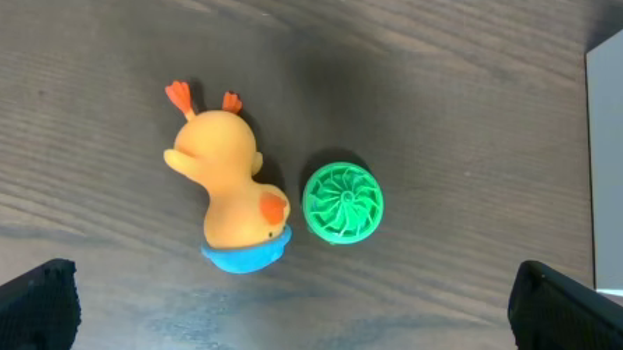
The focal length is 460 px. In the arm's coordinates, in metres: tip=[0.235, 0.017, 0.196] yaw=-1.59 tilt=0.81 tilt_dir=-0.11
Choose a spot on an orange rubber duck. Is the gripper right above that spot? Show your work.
Orange rubber duck: pixel (215, 158)
Going straight down, the gripper lands at: (255, 287)
Offset right in the image ≈ -0.027 m
Offset up in the image ≈ 0.072 m
Image right, in the arm's axes = (cos(yaw), sin(yaw)) = (cos(-1.59), sin(-1.59)) = (-0.019, -1.000)
Image up, in the arm's axes = (-sin(yaw), cos(yaw)) = (1.000, -0.019)
Move = offset right × image right + offset up × image up = -0.027 × (-0.019, -1.000) + 0.072 × (1.000, -0.019) = (0.073, 0.026) m
Target = tip + move = (0.235, 0.017) + (0.073, 0.026) = (0.308, 0.043) m
Distance to move = √(0.073² + 0.026²) = 0.077 m
Lined up (within 0.02 m)? 0.077 ≥ 0.02, so no
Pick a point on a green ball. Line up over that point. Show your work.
Green ball: pixel (342, 191)
Going straight down, the gripper lands at: (255, 287)
Offset right in the image ≈ 0.052 m
Offset up in the image ≈ 0.058 m
Image right, in the arm's axes = (cos(yaw), sin(yaw)) = (cos(-1.59), sin(-1.59)) = (-0.019, -1.000)
Image up, in the arm's axes = (-sin(yaw), cos(yaw)) = (1.000, -0.019)
Move = offset right × image right + offset up × image up = 0.052 × (-0.019, -1.000) + 0.058 × (1.000, -0.019) = (0.057, -0.053) m
Target = tip + move = (0.235, 0.017) + (0.057, -0.053) = (0.292, -0.036) m
Distance to move = √(0.057² + (-0.053)²) = 0.078 m
Lined up before the move (within 0.02 m)? 0.078 ≥ 0.02, so no
